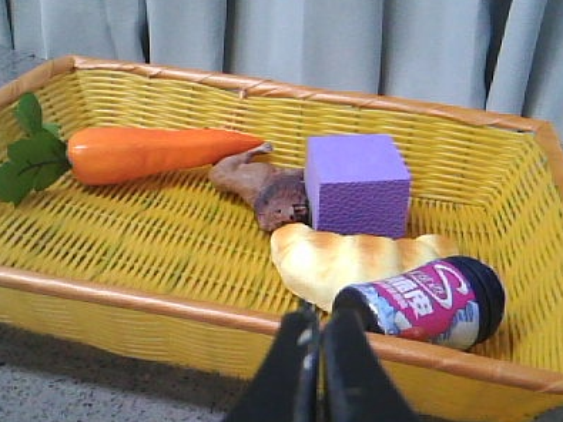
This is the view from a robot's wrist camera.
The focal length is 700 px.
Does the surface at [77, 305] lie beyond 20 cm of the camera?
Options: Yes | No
Yes
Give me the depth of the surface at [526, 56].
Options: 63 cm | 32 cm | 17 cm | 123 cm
63 cm
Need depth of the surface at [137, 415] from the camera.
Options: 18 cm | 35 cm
35 cm
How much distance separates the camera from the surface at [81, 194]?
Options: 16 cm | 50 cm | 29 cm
50 cm
